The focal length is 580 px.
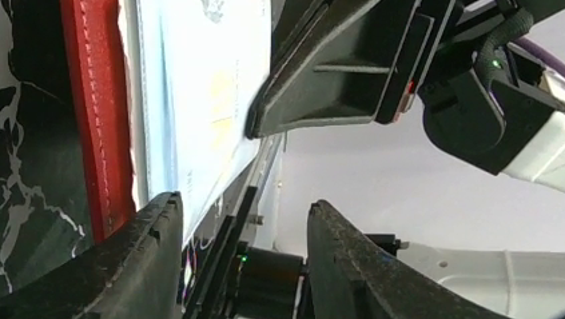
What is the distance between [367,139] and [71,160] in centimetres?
58.9

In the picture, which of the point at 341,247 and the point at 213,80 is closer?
the point at 341,247

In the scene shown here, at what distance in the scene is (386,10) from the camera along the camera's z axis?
0.238 meters

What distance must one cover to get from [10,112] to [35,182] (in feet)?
0.089

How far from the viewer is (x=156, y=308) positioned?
111mm

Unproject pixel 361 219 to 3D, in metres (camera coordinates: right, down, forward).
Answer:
(0.110, 0.084, 0.826)

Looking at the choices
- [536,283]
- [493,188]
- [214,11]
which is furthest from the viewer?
[493,188]

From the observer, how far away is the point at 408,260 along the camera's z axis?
483mm

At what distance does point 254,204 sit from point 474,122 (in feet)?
0.984

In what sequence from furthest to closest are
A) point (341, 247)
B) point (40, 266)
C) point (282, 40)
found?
point (282, 40)
point (40, 266)
point (341, 247)

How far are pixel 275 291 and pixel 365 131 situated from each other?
307mm

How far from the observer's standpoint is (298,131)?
2.487ft

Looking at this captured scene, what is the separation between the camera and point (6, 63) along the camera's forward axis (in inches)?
5.59

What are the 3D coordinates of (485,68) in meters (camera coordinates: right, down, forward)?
(0.110, -0.050, 0.318)

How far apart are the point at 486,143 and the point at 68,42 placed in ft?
0.900

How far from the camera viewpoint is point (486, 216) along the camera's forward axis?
30.64 inches

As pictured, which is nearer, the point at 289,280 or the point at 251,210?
the point at 289,280

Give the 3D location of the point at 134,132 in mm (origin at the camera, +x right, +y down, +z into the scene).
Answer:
(-37, -7, 143)

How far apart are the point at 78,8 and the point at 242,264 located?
40.4cm

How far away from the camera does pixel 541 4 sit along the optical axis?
0.309 metres

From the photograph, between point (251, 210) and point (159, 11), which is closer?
point (159, 11)

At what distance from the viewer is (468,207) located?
775 mm

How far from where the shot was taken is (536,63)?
35.4 cm
